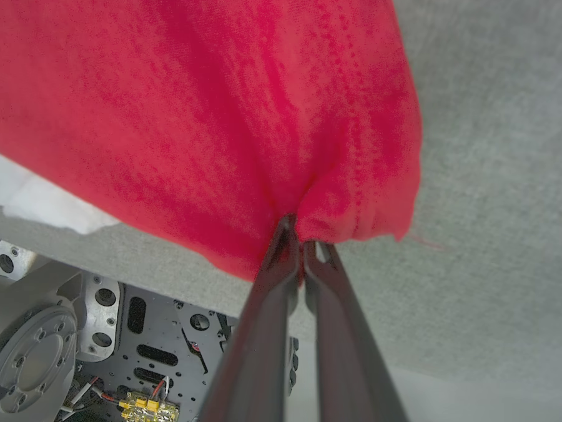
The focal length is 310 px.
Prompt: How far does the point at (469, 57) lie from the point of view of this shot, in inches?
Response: 3.4 in

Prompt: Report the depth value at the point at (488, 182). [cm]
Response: 10.6 cm

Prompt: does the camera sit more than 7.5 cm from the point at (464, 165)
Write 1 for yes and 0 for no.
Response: 1

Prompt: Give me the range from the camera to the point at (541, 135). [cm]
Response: 9.6 cm

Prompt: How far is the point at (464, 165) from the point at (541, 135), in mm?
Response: 27 mm

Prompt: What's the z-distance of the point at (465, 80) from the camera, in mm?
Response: 91 mm

